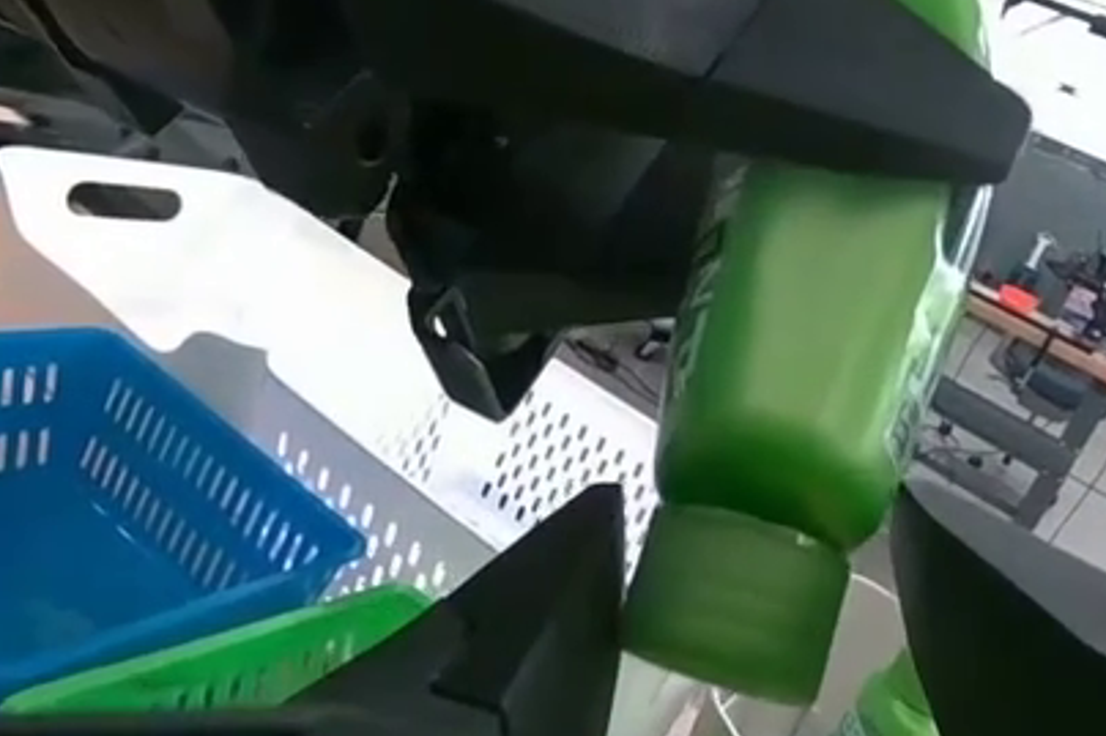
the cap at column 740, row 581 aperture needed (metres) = 0.02
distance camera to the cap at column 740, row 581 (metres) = 0.09
